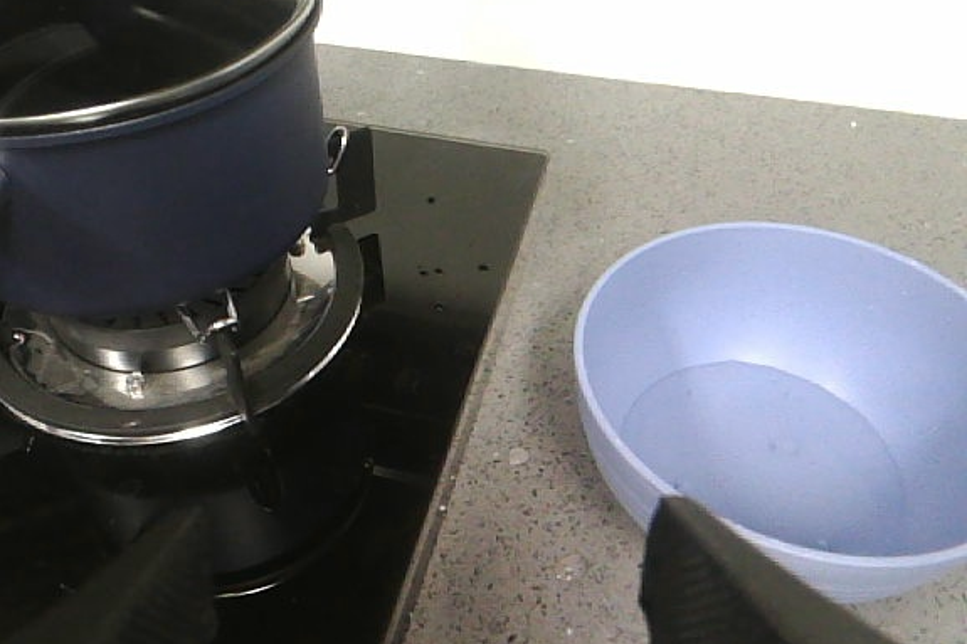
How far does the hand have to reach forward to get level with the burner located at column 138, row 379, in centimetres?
22.8 centimetres more.
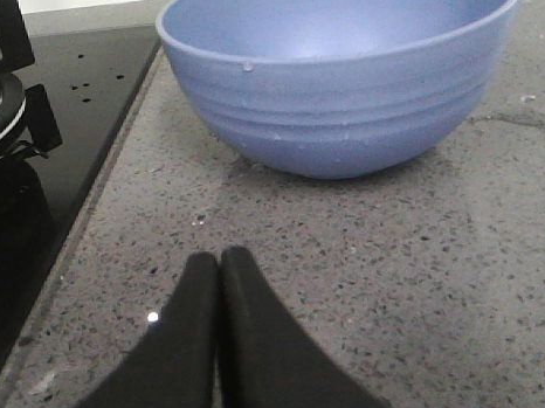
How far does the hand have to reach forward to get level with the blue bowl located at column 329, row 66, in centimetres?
8.2 centimetres more.
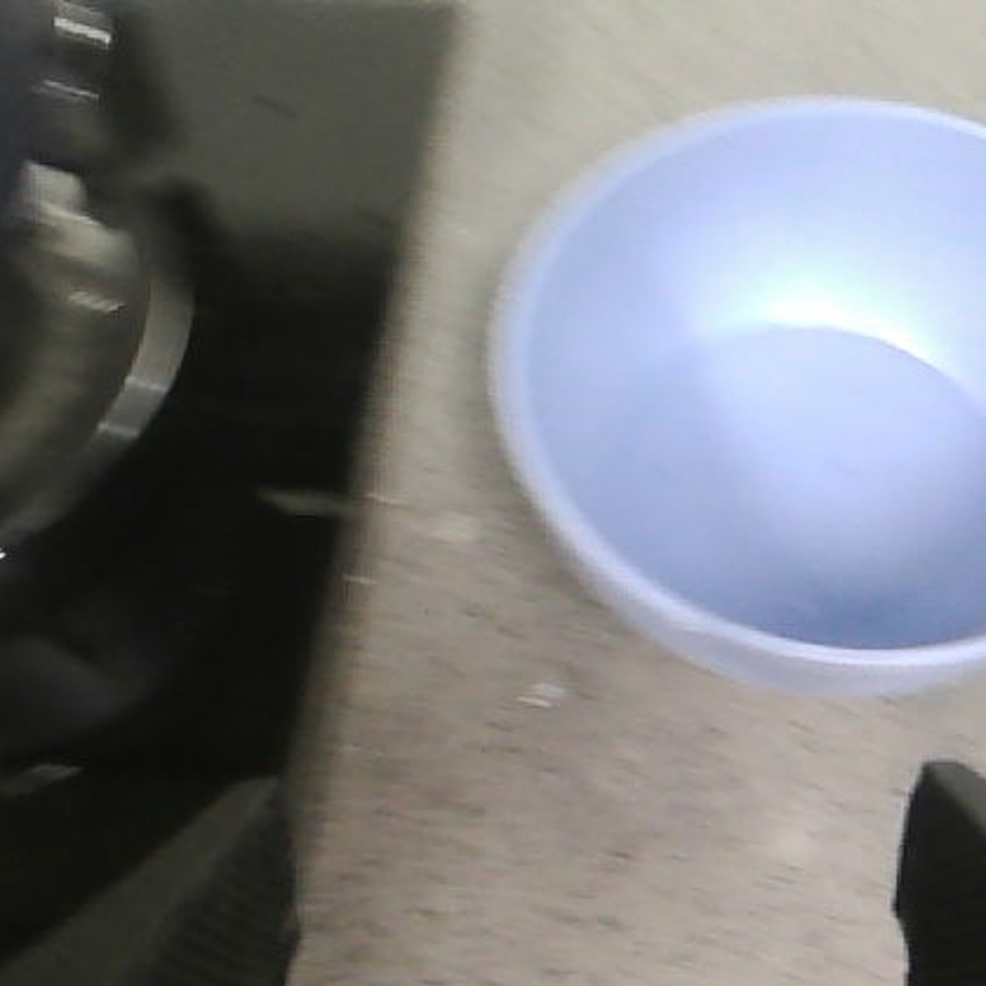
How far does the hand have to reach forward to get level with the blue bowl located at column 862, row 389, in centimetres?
21.3 centimetres more.
